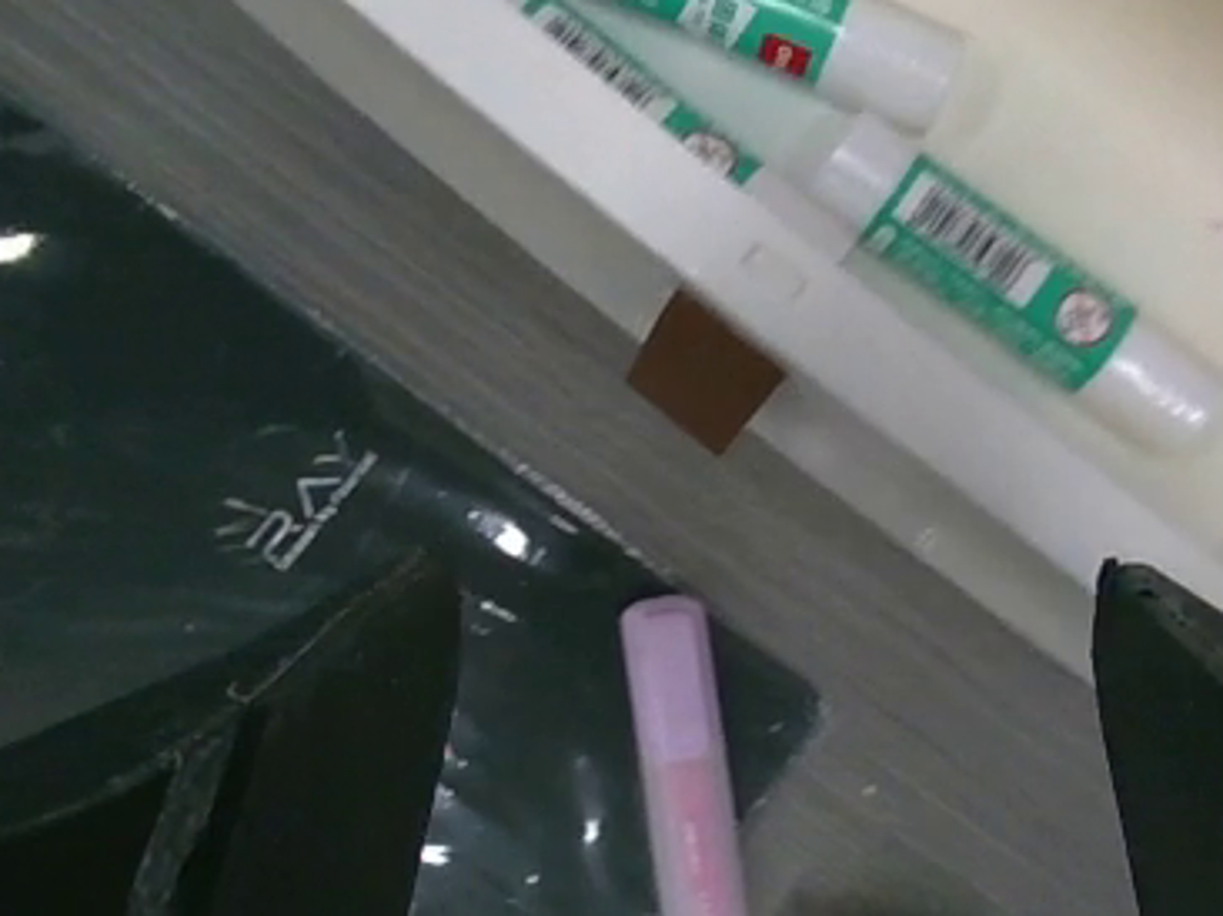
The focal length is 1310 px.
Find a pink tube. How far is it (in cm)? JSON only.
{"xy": [693, 800], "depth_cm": 36.2}
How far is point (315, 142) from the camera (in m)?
0.387
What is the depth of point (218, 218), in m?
0.380
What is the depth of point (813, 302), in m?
0.173
